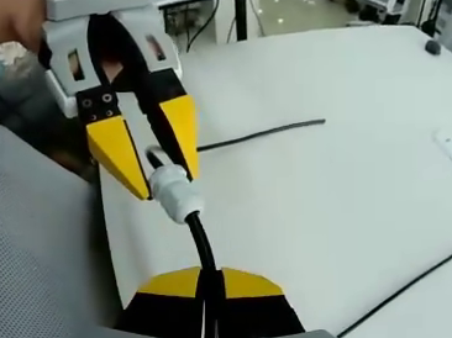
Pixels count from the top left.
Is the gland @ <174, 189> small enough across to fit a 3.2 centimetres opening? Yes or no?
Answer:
yes
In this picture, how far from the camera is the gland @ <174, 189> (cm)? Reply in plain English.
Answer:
The distance between the lens and the gland @ <174, 189> is 12.8 centimetres.
